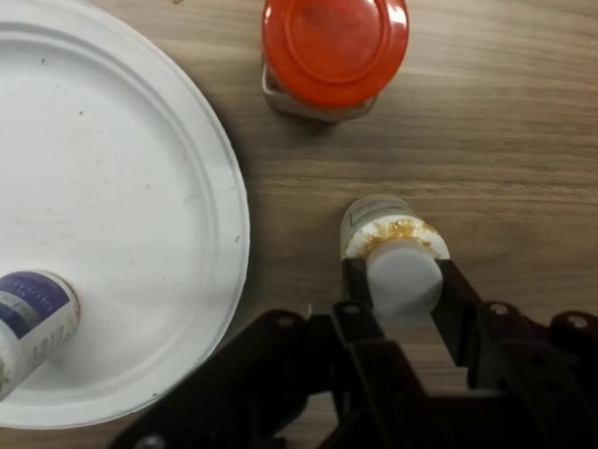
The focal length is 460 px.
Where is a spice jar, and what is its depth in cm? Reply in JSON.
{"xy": [335, 41], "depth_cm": 13.4}
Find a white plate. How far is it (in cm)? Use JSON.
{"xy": [80, 181], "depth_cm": 23.8}
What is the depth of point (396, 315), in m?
0.162
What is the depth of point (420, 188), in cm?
25.5
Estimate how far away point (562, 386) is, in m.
0.089
